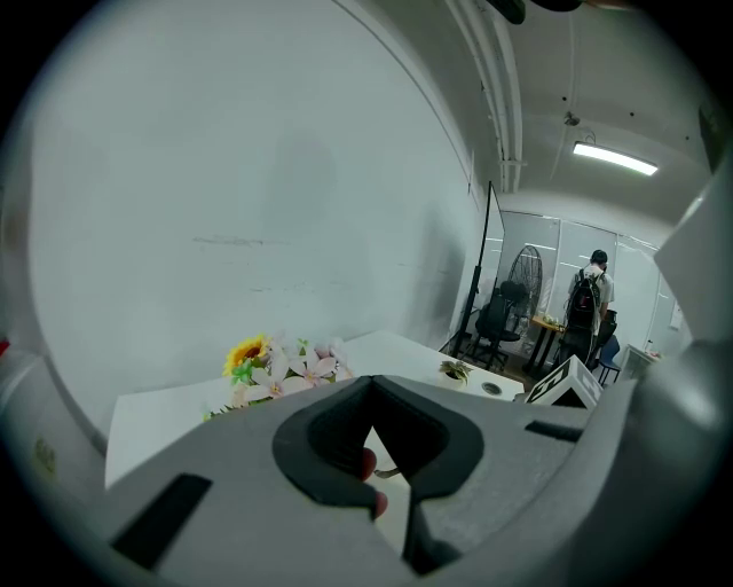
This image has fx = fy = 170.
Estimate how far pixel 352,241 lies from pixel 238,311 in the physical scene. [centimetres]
41.8
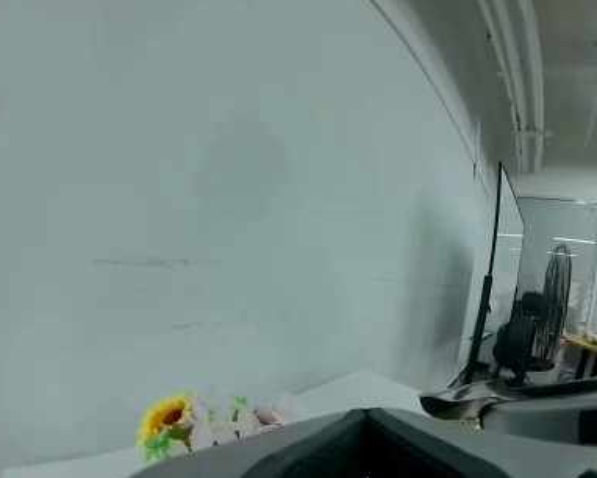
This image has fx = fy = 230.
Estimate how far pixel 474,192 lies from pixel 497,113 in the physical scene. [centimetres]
180.2
